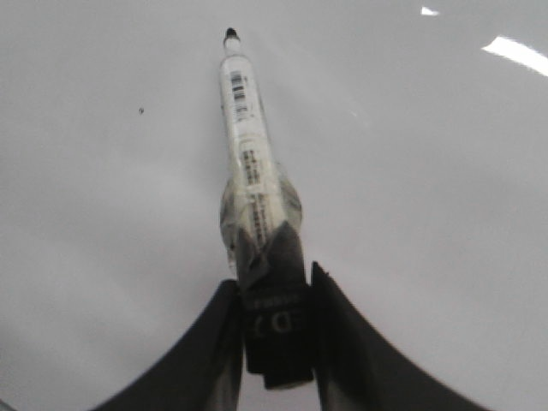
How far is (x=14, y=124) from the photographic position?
10.93 inches

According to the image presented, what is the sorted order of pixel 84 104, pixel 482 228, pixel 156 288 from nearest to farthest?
1. pixel 482 228
2. pixel 84 104
3. pixel 156 288

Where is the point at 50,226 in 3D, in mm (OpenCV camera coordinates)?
(-154, 22, 298)

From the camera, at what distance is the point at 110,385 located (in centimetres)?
33.8

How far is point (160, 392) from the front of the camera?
2.77 inches

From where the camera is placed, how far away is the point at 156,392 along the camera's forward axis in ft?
0.23

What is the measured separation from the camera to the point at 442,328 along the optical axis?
22.6 cm

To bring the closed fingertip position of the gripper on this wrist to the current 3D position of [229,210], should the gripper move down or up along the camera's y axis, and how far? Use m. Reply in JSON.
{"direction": "up", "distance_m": 0.027}

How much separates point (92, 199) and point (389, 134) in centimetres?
19.1

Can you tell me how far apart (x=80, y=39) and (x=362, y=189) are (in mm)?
188

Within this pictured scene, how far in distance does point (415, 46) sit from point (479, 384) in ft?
0.58

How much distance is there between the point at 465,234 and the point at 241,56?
0.15 meters

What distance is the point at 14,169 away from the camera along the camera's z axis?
29.1cm

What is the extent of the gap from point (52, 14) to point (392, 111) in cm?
21.0

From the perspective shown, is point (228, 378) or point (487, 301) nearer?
point (228, 378)

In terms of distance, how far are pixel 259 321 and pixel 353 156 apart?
150 mm

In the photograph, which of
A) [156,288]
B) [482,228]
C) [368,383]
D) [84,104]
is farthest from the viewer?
[156,288]

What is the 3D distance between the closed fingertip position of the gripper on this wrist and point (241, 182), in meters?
0.04

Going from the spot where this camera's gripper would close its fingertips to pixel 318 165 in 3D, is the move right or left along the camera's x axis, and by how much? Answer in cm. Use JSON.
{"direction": "right", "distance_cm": 2.2}

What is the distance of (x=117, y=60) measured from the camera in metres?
0.25

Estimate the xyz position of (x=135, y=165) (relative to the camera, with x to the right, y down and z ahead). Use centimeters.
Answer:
(-8.2, -1.8, 25.6)

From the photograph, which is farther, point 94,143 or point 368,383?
point 94,143

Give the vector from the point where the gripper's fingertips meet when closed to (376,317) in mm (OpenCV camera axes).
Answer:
(54, 34, 114)

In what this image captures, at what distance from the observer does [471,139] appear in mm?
209

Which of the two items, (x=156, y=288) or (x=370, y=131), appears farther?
(x=156, y=288)

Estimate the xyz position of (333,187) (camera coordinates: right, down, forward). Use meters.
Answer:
(0.034, -0.004, 0.228)

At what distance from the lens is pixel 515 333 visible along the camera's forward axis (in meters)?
0.22
